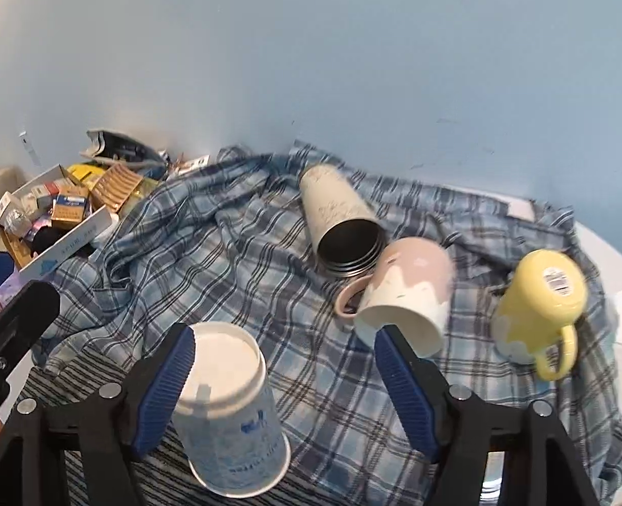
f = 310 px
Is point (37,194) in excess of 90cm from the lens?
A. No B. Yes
A.
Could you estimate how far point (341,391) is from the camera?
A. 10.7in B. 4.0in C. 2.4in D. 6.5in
A.
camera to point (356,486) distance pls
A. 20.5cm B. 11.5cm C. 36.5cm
A.
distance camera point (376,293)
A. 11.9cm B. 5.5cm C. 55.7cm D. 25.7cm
D.
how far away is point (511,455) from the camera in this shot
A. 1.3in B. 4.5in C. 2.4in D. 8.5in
C.
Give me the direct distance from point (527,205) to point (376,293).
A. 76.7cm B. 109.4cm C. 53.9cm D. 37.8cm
D.
